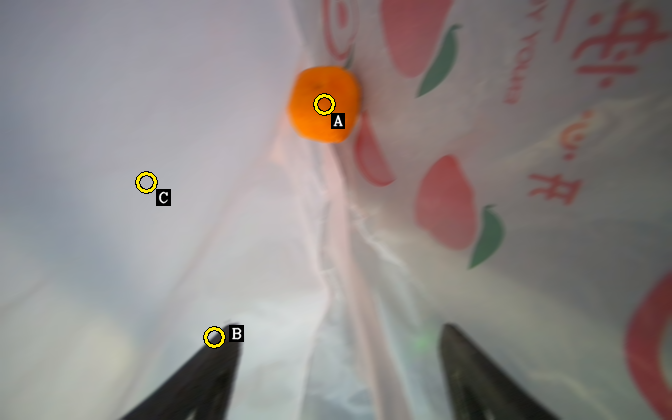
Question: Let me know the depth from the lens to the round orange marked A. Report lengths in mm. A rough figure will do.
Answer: 171 mm

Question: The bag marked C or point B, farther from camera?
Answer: The bag marked C

